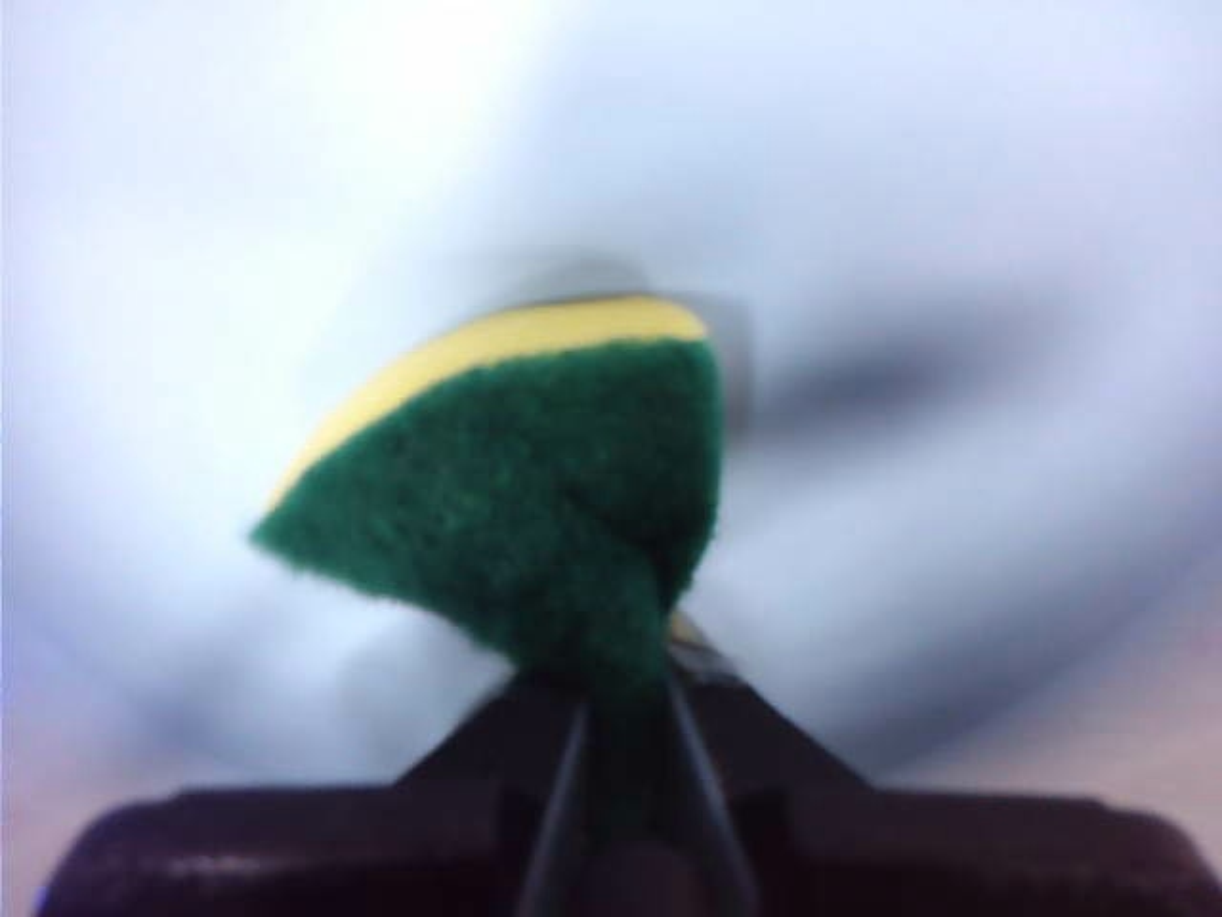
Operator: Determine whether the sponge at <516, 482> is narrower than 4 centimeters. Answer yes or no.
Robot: No.
